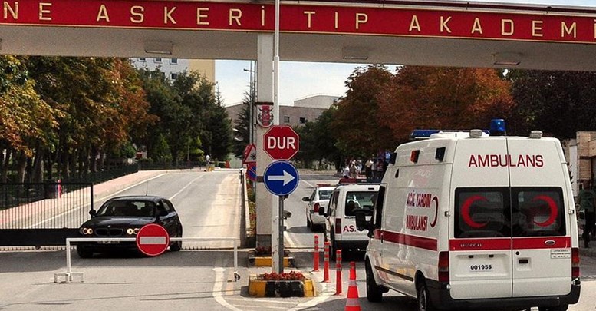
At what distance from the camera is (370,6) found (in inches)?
778

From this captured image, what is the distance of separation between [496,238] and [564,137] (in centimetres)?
2948

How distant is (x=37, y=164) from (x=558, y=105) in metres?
29.2

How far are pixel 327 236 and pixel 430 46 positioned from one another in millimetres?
5570

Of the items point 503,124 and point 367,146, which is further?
point 367,146

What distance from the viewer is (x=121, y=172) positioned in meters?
71.0

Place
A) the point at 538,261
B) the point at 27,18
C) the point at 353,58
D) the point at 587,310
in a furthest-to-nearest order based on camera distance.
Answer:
1. the point at 353,58
2. the point at 27,18
3. the point at 587,310
4. the point at 538,261

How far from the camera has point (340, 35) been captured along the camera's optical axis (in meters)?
19.9

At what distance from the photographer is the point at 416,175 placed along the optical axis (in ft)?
34.7

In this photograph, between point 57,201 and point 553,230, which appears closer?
point 553,230

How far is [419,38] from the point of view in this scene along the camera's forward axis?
2012cm

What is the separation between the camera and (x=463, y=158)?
9.66 meters

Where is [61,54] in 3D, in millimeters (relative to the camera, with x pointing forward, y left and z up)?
(23406, 6658, 2854)

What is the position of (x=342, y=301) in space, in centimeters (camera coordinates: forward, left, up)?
(1286, -69, -226)

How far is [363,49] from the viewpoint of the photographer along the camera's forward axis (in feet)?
71.7

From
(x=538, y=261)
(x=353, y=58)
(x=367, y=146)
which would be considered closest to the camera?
(x=538, y=261)

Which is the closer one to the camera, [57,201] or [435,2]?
[435,2]

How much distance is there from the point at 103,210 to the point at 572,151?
1577 cm

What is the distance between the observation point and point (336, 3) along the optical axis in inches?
773

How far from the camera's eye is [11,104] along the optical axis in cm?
2827

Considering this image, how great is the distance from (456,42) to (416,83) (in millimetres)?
24902

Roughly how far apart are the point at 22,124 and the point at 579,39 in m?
19.1

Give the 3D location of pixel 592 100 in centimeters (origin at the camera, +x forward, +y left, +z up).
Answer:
(3597, -1276, 239)
